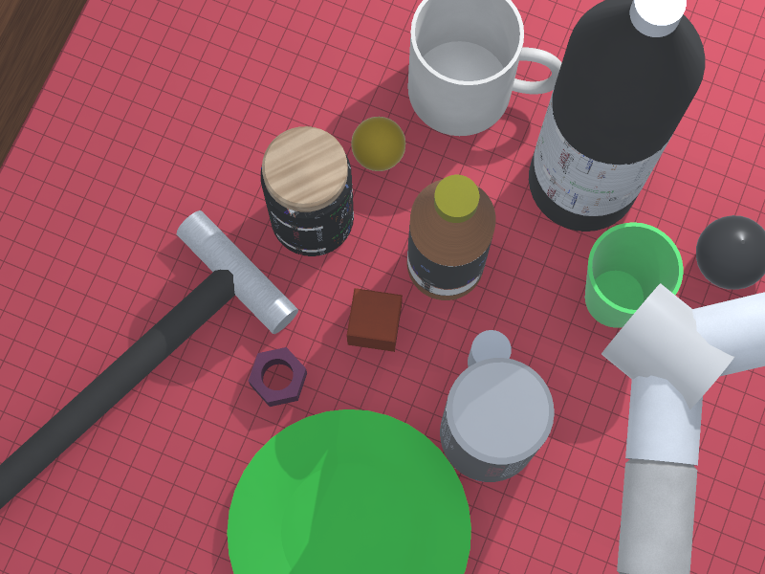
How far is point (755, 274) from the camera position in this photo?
3.417ft

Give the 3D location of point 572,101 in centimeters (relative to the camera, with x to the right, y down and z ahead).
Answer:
(12.3, -12.0, 89.6)

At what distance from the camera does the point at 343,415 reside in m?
1.042

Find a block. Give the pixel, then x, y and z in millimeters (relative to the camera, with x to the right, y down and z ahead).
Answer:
[374,320], at (-6, 25, 1039)

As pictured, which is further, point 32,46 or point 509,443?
point 32,46

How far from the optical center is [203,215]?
107.6cm

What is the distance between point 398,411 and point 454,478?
6.9cm

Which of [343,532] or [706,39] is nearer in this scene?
[343,532]

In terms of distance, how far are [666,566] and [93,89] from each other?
596 mm

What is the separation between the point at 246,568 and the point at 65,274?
0.271 metres

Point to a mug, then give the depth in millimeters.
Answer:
(469, 55), 1129 millimeters

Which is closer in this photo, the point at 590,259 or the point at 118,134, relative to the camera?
the point at 590,259

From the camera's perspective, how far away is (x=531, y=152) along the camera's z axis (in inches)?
43.77

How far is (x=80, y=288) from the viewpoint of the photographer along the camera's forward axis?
3.550 ft

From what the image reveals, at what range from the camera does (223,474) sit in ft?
3.430

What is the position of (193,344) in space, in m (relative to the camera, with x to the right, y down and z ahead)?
(-0.146, 0.045, 1.071)

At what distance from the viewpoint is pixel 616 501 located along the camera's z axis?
1.041 meters

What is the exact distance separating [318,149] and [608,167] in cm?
20.3

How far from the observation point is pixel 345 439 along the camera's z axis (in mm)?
1042
